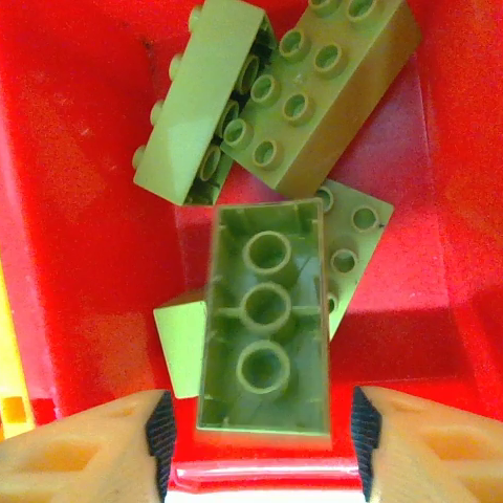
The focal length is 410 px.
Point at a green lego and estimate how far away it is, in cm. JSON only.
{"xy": [336, 62], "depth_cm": 11.4}
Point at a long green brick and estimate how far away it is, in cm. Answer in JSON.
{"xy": [265, 376], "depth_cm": 10.4}
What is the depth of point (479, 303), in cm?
11.0
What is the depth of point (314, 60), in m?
0.119
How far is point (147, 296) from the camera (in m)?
0.135
